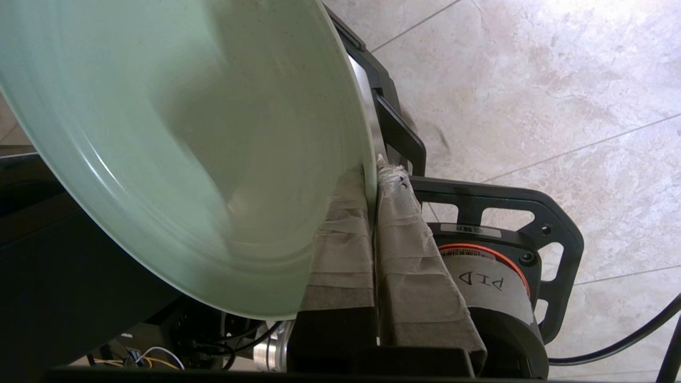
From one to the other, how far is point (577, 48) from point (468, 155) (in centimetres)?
24.2

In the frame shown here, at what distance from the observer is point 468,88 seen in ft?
2.021

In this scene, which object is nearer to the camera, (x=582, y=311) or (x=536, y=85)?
(x=536, y=85)

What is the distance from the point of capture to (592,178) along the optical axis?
2.119ft

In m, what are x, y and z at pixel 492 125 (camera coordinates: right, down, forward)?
(0.282, -0.125, 0.640)

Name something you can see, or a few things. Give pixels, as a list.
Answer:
- round mint-green matte plate (185, 138)

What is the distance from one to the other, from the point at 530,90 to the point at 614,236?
0.366 meters

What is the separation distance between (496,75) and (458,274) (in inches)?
19.56

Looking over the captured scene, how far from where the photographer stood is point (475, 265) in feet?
0.711

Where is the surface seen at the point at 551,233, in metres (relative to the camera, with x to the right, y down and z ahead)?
(0.149, 0.029, 0.243)

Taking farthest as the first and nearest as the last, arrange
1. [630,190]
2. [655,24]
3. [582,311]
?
[582,311], [630,190], [655,24]

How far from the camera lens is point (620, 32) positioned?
518 mm

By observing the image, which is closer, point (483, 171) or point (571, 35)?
point (571, 35)

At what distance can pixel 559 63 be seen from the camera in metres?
0.560

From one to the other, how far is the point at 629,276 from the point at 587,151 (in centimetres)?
32.9

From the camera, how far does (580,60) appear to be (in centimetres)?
55.0

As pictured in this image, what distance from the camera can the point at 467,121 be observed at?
64.8cm

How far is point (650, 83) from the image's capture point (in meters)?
0.543
